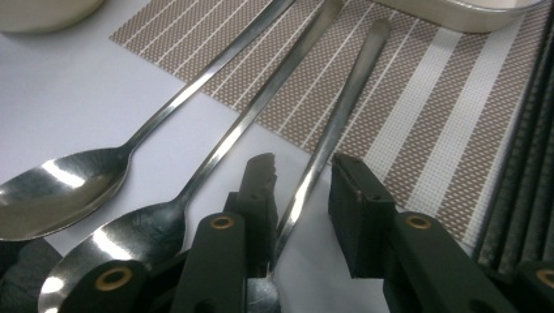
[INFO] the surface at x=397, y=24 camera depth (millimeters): 150
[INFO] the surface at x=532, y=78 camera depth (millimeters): 128
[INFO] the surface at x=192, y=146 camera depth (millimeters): 127
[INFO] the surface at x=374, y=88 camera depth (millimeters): 134
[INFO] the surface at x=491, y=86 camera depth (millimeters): 131
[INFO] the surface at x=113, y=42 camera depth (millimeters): 156
